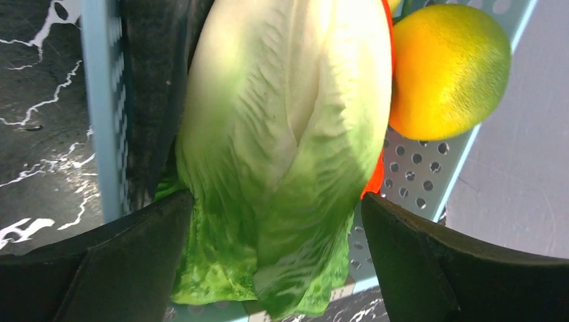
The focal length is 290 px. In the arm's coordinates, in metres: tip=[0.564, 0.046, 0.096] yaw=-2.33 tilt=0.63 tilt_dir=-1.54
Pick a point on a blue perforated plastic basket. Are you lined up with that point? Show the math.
Blue perforated plastic basket: at (416, 174)
Where the gripper would land, going straight down: (274, 198)
Error right in the picture ≈ 0.118 m
Error up in the picture ≈ -0.017 m (measured in the arm's xy plane; from this camera angle, the point appears above the landing spot)
Picture right, in the arm's axes = (cos(yaw), sin(yaw)) = (cos(-2.33), sin(-2.33)) = (-0.688, -0.725)
Picture up, in the arm's axes = (-sin(yaw), cos(yaw)) = (0.725, -0.688)
Move = error right × picture right + error up × picture up = 0.118 × (-0.688, -0.725) + (-0.017) × (0.725, -0.688) = (-0.094, -0.074) m
Target = tip + move = (0.564, 0.046) + (-0.094, -0.074) = (0.470, -0.028) m
Length of the move = √((-0.094)² + (-0.074)²) = 0.120 m
Lined up (within 0.02 m)? 0.120 ≥ 0.02, so no
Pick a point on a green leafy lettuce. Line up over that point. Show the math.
Green leafy lettuce: at (288, 134)
Where the gripper would land, going straight down: (274, 198)
Error right in the picture ≈ -0.007 m (measured in the arm's xy plane; from this camera angle, the point appears right of the landing spot)
Error up in the picture ≈ 0.043 m
Picture right, in the arm's axes = (cos(yaw), sin(yaw)) = (cos(-2.33), sin(-2.33)) = (-0.688, -0.725)
Picture up, in the arm's axes = (-sin(yaw), cos(yaw)) = (0.725, -0.688)
Move = error right × picture right + error up × picture up = -0.007 × (-0.688, -0.725) + 0.043 × (0.725, -0.688) = (0.036, -0.025) m
Target = tip + move = (0.564, 0.046) + (0.036, -0.025) = (0.600, 0.021) m
Length of the move = √(0.036² + (-0.025)²) = 0.044 m
Already lined up (within 0.02 m)? 0.044 ≥ 0.02, so no
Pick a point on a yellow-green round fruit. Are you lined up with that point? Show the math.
Yellow-green round fruit: at (449, 66)
Where the gripper would land, going straight down: (274, 198)
Error right in the picture ≈ 0.088 m
Error up in the picture ≈ 0.063 m
Picture right, in the arm's axes = (cos(yaw), sin(yaw)) = (cos(-2.33), sin(-2.33)) = (-0.688, -0.725)
Picture up, in the arm's axes = (-sin(yaw), cos(yaw)) = (0.725, -0.688)
Move = error right × picture right + error up × picture up = 0.088 × (-0.688, -0.725) + 0.063 × (0.725, -0.688) = (-0.015, -0.107) m
Target = tip + move = (0.564, 0.046) + (-0.015, -0.107) = (0.549, -0.061) m
Length of the move = √((-0.015)² + (-0.107)²) = 0.108 m
Lined up (within 0.02 m)? 0.108 ≥ 0.02, so no
